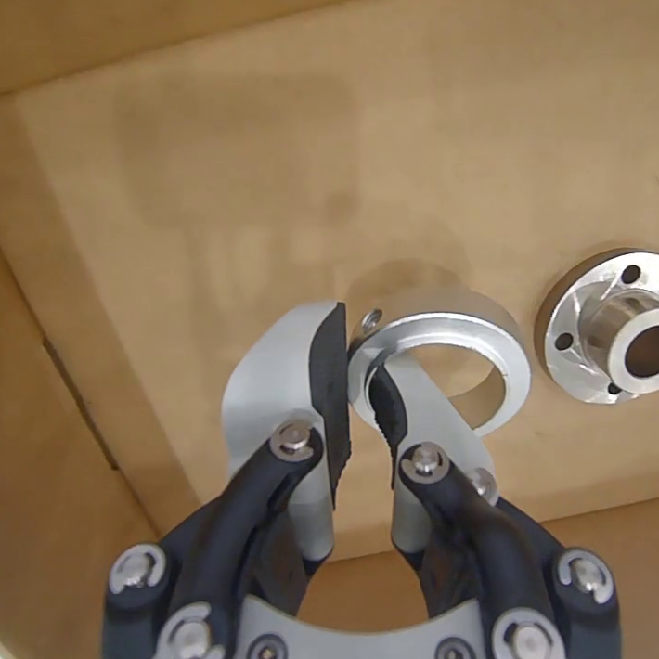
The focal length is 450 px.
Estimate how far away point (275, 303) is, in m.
0.146
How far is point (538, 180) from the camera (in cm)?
13.5
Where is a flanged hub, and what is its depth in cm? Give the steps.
Location: (580, 334)
Edge pixels: (602, 255), (636, 397)
Size in the image = √((636 − 602)² + (397 − 255)²) = 146 px
Actual size ≈ 4.7 cm
Distance from the camera = focal length × actual size / size in the image = 450 × 4.7 / 146 = 14.5 cm
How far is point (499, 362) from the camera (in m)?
0.127
